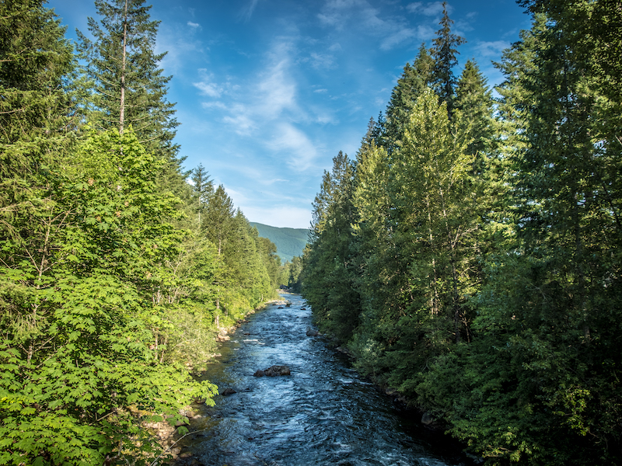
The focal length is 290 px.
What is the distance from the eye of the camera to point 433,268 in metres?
16.0

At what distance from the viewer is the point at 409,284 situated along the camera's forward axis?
57.8 ft

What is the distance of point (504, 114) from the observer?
1851 centimetres

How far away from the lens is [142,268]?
363 inches

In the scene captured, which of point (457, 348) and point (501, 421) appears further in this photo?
point (457, 348)

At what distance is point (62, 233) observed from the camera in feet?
25.2

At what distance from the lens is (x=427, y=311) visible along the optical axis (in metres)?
16.6

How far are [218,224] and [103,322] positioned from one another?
97.3 feet

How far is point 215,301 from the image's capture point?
35170 millimetres

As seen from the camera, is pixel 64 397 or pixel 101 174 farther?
pixel 101 174

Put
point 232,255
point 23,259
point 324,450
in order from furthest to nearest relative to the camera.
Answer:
point 232,255 → point 324,450 → point 23,259

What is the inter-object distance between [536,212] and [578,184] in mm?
1495

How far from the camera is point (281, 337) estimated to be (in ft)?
110

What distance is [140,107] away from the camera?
51.9 ft

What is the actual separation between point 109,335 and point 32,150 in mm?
4929

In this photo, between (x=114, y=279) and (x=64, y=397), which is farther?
(x=114, y=279)

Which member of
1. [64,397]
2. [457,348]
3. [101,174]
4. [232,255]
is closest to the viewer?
[64,397]

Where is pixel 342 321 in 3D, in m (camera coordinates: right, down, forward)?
(3.00, 8.68, 29.00)

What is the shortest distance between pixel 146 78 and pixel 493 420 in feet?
73.8

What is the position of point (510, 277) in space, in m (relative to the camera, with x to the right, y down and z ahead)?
(7.22, 1.63, 11.06)

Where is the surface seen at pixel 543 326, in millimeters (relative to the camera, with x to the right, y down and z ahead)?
(7080, 2875, 9362)

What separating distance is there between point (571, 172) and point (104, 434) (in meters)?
14.5

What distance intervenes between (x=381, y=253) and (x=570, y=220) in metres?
11.5
